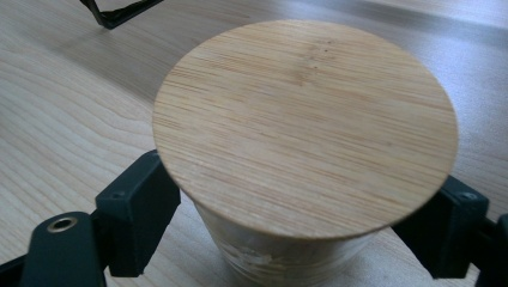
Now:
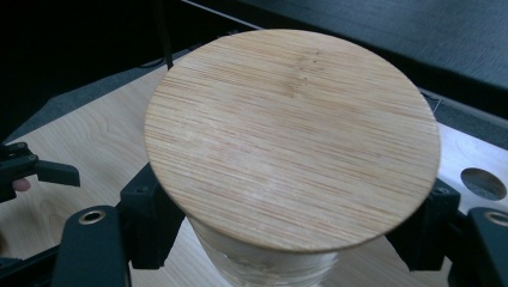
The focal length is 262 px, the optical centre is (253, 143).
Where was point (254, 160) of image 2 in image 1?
moved
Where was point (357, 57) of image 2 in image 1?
moved
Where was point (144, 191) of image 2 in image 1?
on the gripper
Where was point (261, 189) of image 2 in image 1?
moved
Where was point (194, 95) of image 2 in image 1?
moved
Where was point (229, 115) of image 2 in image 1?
moved
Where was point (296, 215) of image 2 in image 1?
moved
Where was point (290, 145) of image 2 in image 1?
moved
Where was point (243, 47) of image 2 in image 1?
moved
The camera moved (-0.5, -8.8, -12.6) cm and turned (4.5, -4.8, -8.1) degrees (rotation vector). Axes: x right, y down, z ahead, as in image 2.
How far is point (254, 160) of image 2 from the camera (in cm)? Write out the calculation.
In image 1: it moved, so can't triangulate
Depth: about 6.0 cm
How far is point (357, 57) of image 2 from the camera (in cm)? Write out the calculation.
In image 1: it moved, so can't triangulate
Depth: about 8.1 cm
